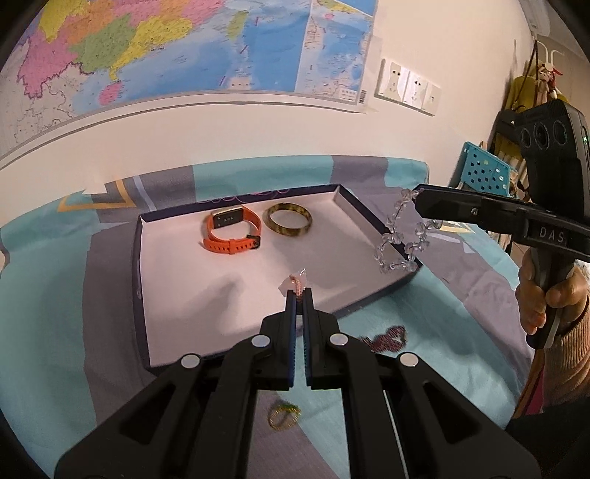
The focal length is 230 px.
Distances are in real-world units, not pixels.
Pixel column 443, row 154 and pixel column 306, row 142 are 22.1 inches apart.
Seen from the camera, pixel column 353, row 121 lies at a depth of 15.5 inches.
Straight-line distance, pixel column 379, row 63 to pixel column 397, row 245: 13.9 inches.
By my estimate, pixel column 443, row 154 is 24.7 inches from the camera.
